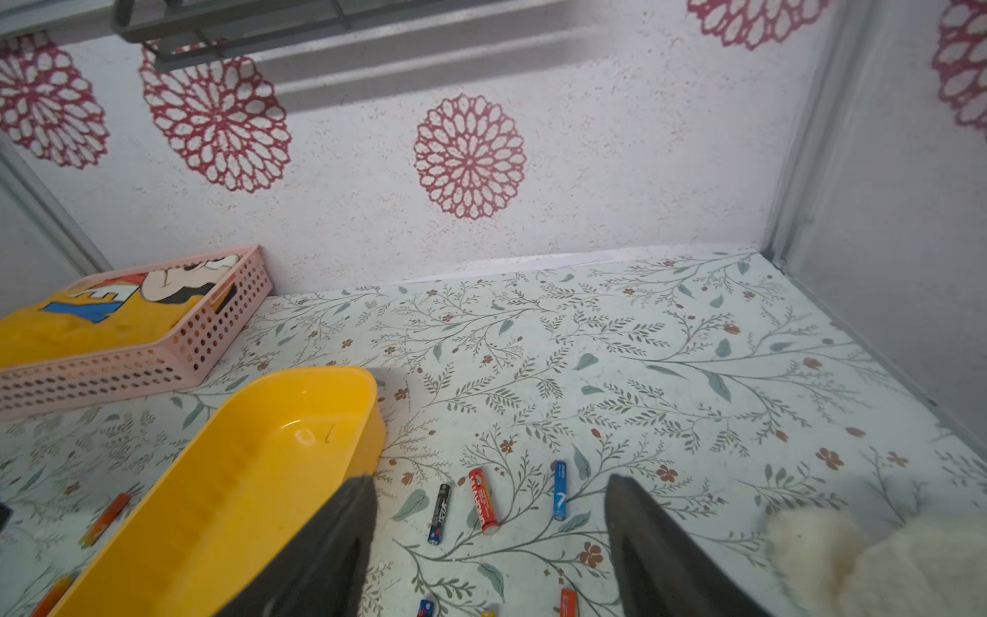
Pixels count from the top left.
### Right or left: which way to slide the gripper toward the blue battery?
right

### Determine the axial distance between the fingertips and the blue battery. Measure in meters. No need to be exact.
0.13

